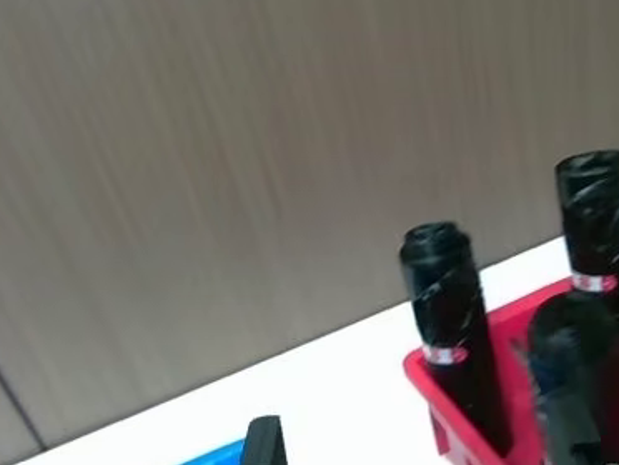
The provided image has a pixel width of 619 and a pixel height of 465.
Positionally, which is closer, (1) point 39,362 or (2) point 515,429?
(2) point 515,429

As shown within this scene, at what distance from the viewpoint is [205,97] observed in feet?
1.627

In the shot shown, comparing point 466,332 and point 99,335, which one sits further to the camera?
point 99,335

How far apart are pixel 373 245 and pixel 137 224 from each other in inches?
7.80

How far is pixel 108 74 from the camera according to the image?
1.552 ft

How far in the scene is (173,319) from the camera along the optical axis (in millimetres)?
551

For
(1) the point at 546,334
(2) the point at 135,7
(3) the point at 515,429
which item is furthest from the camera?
(2) the point at 135,7

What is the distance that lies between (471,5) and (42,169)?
13.90 inches

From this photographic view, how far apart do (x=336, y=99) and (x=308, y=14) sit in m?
0.069

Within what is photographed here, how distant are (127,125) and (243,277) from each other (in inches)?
6.01

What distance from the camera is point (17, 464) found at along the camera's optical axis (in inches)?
21.78

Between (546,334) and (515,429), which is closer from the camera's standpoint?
(546,334)

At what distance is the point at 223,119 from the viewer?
0.505 m

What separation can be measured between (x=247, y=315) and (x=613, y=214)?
1.036 feet

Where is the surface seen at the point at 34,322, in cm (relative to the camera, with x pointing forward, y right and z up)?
(52.0, -20.4, -6.7)

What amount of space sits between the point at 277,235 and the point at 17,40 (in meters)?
0.232

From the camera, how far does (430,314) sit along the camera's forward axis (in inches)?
14.15

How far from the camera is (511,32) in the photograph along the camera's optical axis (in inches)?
21.38

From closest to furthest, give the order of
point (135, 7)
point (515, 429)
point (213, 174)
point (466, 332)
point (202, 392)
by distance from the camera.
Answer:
point (466, 332), point (515, 429), point (135, 7), point (213, 174), point (202, 392)

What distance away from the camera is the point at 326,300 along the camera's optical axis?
1.923 ft

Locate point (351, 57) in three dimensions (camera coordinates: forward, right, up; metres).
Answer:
(0.514, 0.034, 0.138)

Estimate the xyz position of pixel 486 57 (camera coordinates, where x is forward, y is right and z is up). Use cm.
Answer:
(54.5, 15.2, 15.0)

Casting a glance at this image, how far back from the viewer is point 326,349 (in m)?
0.578
